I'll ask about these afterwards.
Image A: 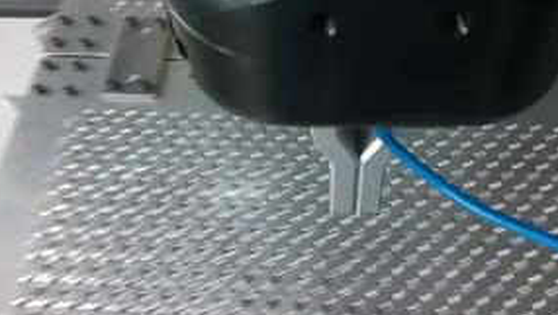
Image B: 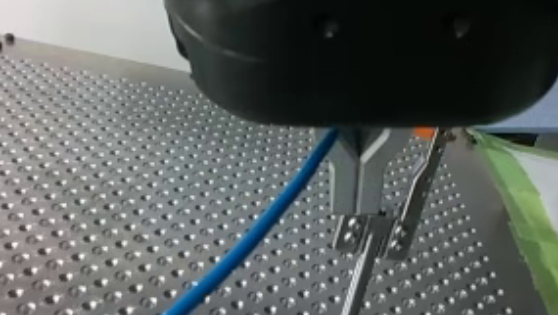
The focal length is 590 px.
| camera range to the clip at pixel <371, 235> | 23 cm. |
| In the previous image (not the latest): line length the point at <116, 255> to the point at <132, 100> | 16 cm. |
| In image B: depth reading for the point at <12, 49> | 66 cm. |
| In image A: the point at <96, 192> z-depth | 51 cm. |
